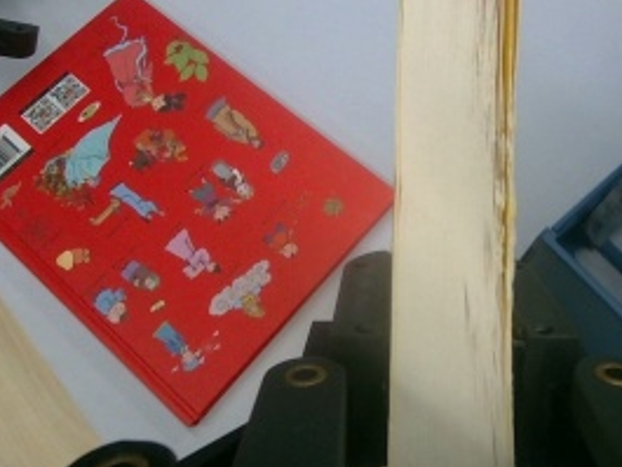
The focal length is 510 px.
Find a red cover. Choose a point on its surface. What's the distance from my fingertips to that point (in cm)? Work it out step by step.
Where the fingertips would meet: pixel (426, 297), depth ≈ 11.2 cm
Red cover: pixel (181, 207), depth ≈ 30.3 cm
Forward = object depth - fingertip depth = 30.3 - 11.2 = 19.1 cm
Right of the fingertips ≈ -13.0 cm
Down from the fingertips ≈ -4.0 cm
Straight-line distance = sqrt(forward^2 + right^2 + down^2) = sqrt(19.1^2 + (-13.0)^2 + (-4.0)^2) = 23.4 cm
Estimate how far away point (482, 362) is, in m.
0.069
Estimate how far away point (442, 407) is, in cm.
6.7
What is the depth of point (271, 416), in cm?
6.3
